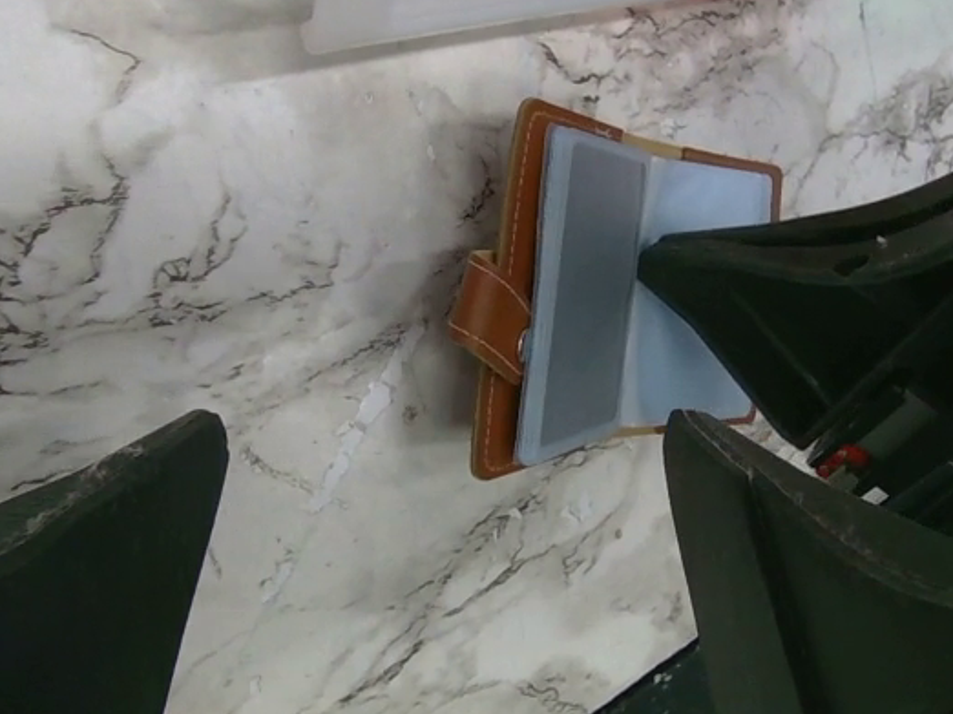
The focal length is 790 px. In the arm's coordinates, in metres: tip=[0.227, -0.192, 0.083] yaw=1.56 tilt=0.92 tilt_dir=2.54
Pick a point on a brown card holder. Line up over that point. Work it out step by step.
Brown card holder: pixel (492, 315)
Where the gripper would land: (289, 367)
Error right in the image ≈ 0.048 m
Error up in the image ≈ 0.013 m
Image right, in the arm's axes = (cos(yaw), sin(yaw)) = (cos(1.56), sin(1.56)) = (0.011, 1.000)
Image up, in the arm's axes = (-sin(yaw), cos(yaw)) = (-1.000, 0.011)
Move = error right × image right + error up × image up = 0.048 × (0.011, 1.000) + 0.013 × (-1.000, 0.011) = (-0.012, 0.048) m
Goal = tip + move = (0.227, -0.192) + (-0.012, 0.048) = (0.215, -0.144) m
Length of the move = √((-0.012)² + 0.048²) = 0.049 m
Lined up to begin with (within 0.02 m)? 0.049 ≥ 0.02, so no
